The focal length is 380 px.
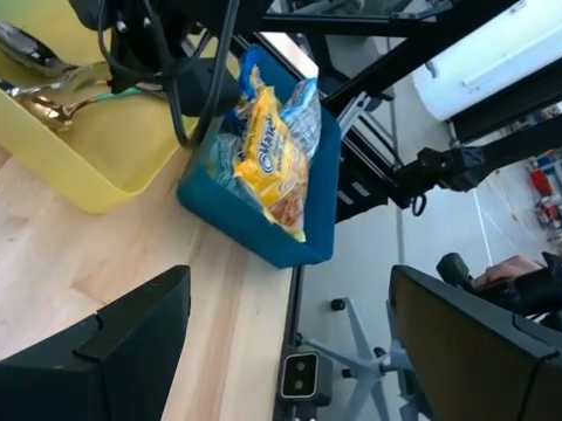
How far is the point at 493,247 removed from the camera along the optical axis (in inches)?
159.29

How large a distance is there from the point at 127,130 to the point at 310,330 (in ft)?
4.88

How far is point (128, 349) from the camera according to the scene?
0.07m

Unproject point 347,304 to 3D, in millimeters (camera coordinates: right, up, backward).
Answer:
(322, -461, -1871)

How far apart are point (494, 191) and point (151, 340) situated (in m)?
5.61

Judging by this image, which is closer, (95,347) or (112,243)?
(95,347)

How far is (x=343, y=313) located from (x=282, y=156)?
65.02 inches

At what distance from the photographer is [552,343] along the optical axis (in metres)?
0.07

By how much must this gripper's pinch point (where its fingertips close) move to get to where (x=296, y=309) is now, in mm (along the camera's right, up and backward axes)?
(15, -100, -350)

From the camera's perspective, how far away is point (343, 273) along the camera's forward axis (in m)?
2.06

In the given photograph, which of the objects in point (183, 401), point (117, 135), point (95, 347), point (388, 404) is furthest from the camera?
point (388, 404)

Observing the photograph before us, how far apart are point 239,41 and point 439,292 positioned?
0.54 m

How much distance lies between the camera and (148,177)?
363 millimetres

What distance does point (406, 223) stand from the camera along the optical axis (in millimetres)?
2848

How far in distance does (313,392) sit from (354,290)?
175.4cm

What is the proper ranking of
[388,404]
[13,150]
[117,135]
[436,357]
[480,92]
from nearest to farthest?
[436,357] → [13,150] → [117,135] → [388,404] → [480,92]

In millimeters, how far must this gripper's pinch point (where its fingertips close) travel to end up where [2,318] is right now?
245

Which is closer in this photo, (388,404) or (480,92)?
(388,404)

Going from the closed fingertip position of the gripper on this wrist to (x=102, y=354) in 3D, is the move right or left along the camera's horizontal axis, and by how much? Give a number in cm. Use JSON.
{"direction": "left", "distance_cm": 3.2}

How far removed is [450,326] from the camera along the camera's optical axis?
0.267 feet

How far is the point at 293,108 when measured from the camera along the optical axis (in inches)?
18.77

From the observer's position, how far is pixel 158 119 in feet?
1.37

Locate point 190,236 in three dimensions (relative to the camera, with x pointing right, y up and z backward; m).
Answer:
(-0.094, -0.027, -0.389)

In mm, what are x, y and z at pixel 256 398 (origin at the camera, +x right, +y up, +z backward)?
(-24, -185, -370)

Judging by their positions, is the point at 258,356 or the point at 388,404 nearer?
the point at 258,356

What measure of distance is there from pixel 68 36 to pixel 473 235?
13.200ft

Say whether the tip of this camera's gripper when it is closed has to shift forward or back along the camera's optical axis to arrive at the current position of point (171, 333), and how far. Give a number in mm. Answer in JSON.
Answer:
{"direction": "back", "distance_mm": 22}
